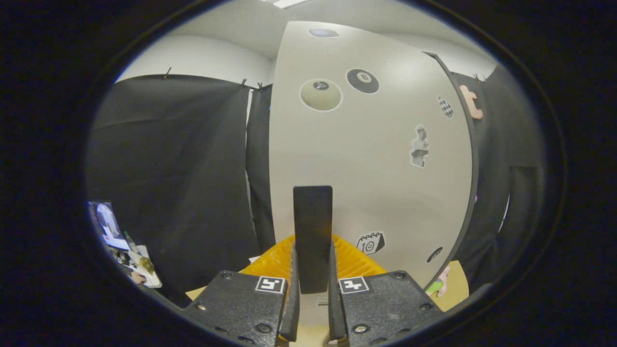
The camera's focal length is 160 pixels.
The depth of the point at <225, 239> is 808 millimeters.
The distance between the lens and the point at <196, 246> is 656 millimeters.
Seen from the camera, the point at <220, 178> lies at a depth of 826 millimeters.
